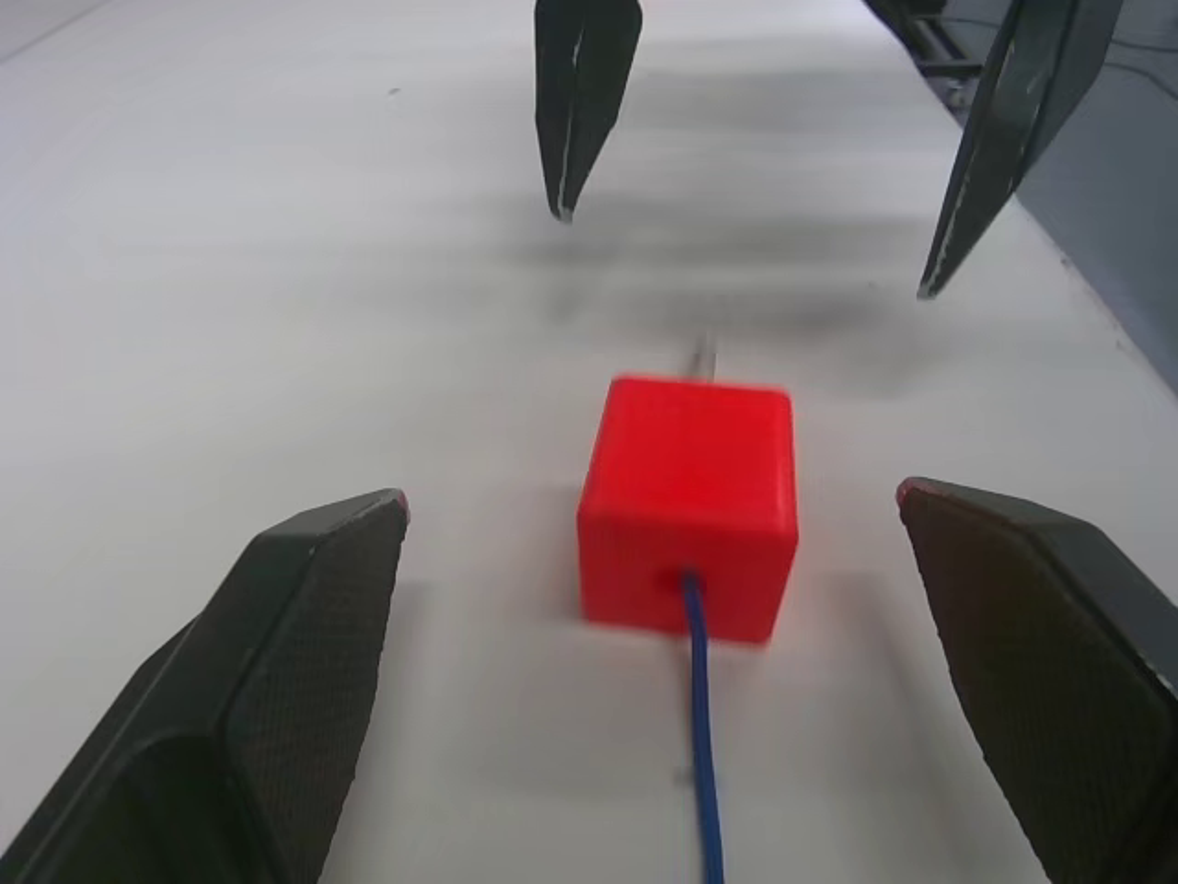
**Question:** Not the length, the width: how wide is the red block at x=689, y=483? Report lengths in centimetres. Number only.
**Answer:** 2.8

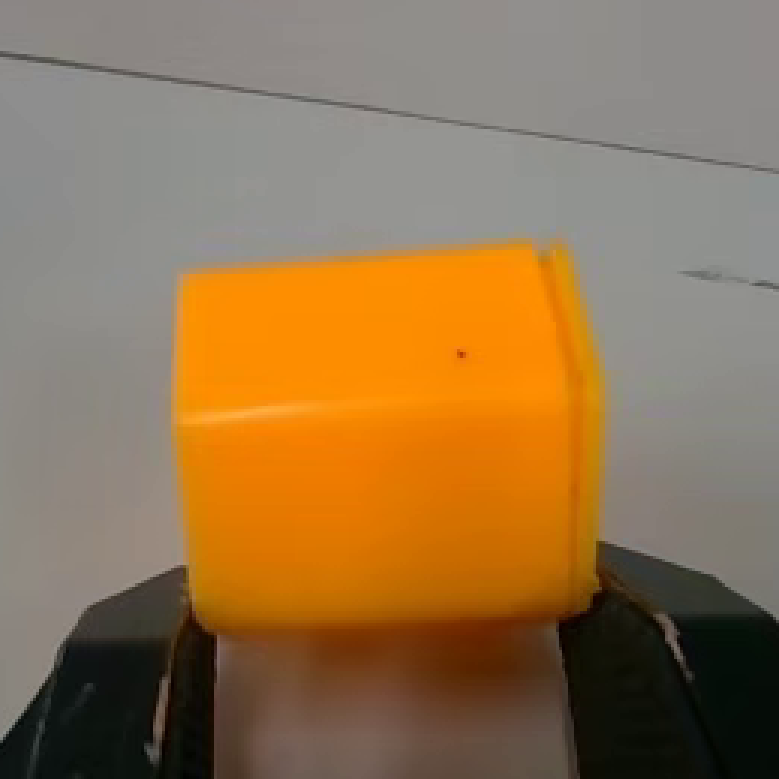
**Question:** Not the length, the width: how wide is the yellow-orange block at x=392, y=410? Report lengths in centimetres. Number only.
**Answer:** 2.9

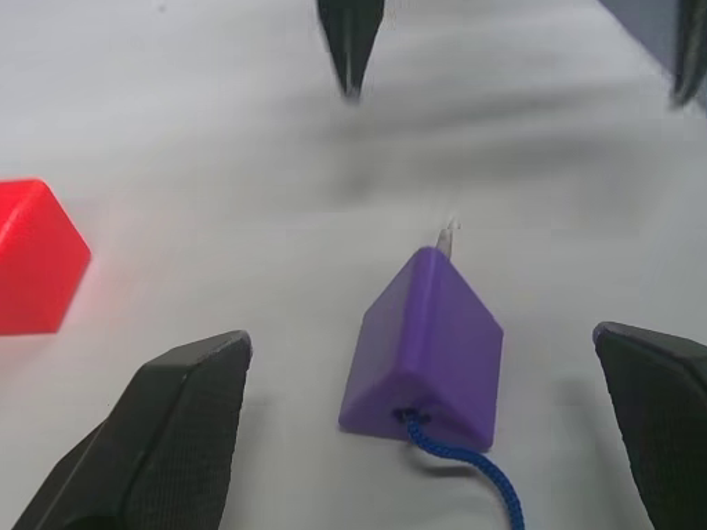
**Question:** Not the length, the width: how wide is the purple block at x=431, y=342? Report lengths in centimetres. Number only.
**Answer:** 2.9

